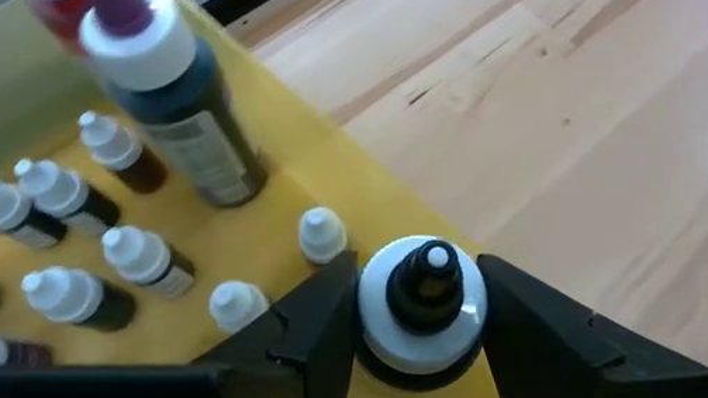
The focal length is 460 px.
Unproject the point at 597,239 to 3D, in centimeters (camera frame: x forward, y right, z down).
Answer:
(19.1, 10.6, 1.8)

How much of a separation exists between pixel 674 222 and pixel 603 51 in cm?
9.9

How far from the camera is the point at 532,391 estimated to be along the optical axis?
0.250 feet

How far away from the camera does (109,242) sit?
158 mm

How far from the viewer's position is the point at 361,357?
10.2cm

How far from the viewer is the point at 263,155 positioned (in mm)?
223

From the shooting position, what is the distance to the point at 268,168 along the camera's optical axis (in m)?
0.219

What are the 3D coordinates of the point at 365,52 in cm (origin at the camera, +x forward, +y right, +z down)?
(24.4, 0.6, -7.8)

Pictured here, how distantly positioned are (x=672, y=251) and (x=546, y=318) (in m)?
0.155

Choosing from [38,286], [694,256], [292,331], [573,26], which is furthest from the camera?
[573,26]

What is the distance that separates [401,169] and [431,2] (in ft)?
0.360

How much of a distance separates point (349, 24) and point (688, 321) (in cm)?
21.6

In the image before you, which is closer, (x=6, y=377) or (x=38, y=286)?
(x=6, y=377)

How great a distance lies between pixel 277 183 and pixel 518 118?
121mm

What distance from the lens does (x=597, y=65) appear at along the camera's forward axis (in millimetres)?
228

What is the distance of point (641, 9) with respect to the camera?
0.794 feet

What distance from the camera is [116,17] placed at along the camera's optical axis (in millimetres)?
122

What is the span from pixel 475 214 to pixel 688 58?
148mm

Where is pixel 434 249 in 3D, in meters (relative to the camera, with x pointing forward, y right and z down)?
(0.080, 0.014, 0.009)

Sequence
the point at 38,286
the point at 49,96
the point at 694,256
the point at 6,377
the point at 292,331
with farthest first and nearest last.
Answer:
the point at 49,96 → the point at 694,256 → the point at 38,286 → the point at 292,331 → the point at 6,377

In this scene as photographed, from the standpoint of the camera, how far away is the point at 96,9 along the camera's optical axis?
0.400ft

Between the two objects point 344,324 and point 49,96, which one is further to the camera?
point 49,96

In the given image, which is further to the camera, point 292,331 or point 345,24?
point 345,24
